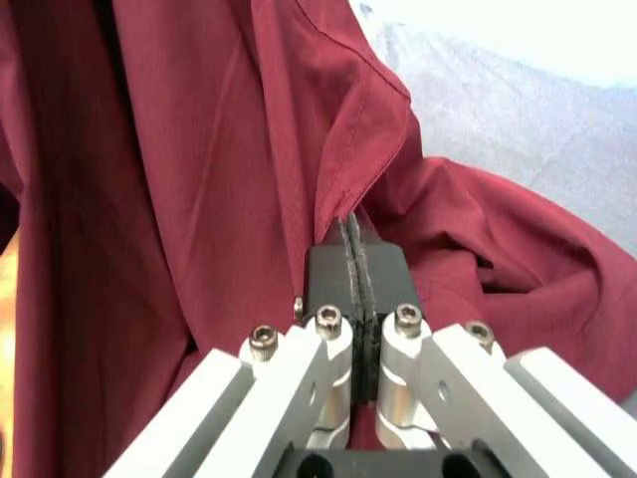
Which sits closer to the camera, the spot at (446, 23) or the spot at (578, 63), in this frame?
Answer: spot at (578, 63)
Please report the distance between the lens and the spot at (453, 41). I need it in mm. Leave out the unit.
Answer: 475
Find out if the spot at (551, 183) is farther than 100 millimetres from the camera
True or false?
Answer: True
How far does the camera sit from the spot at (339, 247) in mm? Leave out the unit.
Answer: 122
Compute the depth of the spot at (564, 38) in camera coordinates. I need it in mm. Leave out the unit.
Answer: 371
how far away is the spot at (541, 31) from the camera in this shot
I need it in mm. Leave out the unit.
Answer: 386
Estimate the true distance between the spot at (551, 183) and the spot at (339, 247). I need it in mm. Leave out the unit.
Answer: 285
